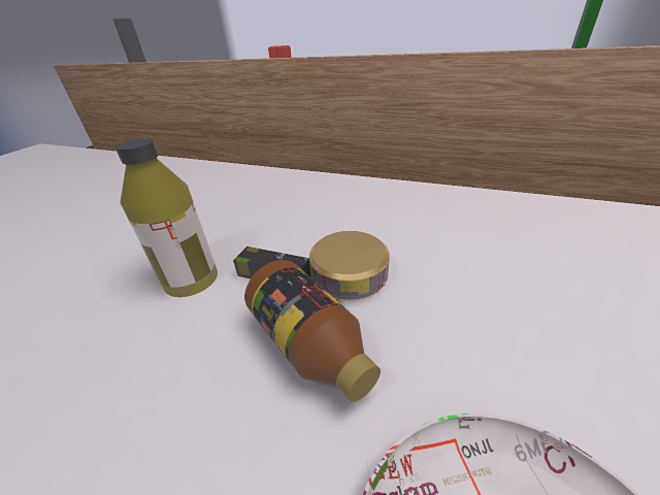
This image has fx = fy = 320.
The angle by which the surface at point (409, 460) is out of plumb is 56 degrees.
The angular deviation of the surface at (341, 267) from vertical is 90 degrees.
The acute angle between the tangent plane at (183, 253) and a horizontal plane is 90 degrees.
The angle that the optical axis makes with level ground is 36 degrees.
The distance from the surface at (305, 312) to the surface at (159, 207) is 0.17 m.
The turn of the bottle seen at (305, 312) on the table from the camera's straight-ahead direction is 35 degrees.
